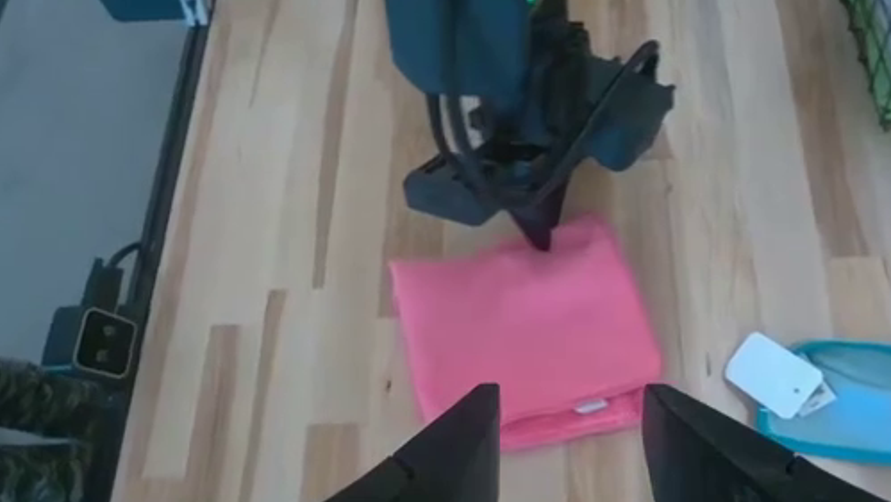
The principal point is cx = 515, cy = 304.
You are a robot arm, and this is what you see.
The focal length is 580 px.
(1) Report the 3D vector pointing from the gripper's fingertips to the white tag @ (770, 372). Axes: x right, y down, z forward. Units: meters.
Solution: [0.144, 0.022, 0.244]
